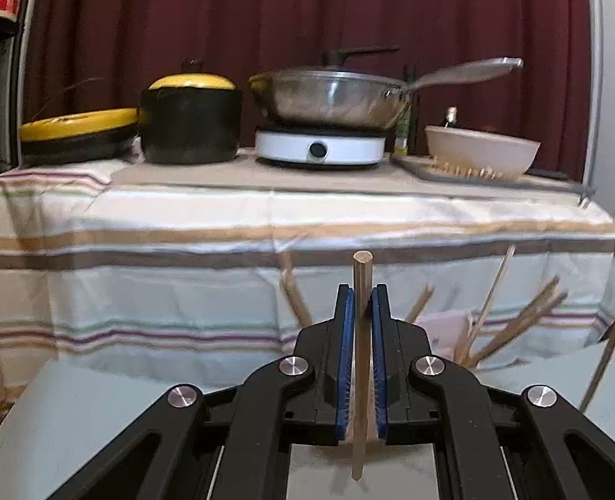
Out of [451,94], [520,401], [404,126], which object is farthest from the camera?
[451,94]

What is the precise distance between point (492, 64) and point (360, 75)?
0.688 feet

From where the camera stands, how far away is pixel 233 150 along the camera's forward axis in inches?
28.02

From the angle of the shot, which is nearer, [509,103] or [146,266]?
[146,266]

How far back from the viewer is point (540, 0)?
0.710m

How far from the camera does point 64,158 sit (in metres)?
0.570

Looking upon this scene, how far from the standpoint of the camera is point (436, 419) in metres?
0.070

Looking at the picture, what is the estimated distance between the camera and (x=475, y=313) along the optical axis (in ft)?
1.811

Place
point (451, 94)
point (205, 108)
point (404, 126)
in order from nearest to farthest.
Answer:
point (205, 108) → point (404, 126) → point (451, 94)

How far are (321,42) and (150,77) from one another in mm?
504

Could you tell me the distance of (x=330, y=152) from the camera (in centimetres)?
57.8

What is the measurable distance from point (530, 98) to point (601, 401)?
89.7cm

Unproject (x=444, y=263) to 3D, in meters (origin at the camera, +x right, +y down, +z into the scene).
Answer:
(0.205, 0.023, 0.515)

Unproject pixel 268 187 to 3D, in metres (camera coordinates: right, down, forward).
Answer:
(-0.062, -0.097, 0.560)

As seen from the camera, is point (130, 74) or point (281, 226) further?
point (130, 74)

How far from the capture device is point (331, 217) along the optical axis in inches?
20.39

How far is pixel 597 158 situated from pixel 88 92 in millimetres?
1630

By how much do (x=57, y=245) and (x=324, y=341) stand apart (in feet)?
1.969

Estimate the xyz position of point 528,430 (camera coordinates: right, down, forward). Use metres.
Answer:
(0.045, 0.041, 0.060)

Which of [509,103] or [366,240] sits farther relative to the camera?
[509,103]

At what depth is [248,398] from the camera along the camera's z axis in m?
0.076

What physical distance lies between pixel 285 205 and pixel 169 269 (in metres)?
0.202

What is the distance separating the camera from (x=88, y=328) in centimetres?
53.3
